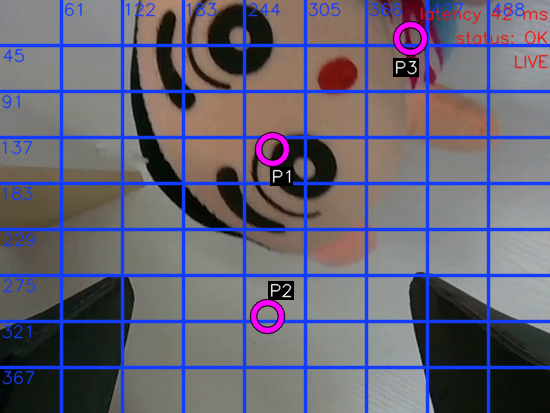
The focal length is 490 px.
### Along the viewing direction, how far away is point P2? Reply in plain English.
The estimated depth of point P2 from the camera is 0.419m.

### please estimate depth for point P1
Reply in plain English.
From the viewpoint of this photo, point P1 is 0.160m away.

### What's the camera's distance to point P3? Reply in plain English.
Point P3 is at a depth of 0.189m.

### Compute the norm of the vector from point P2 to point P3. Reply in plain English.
In the real scene, point P2 and point P3 are separated by 0.286m, point to point.

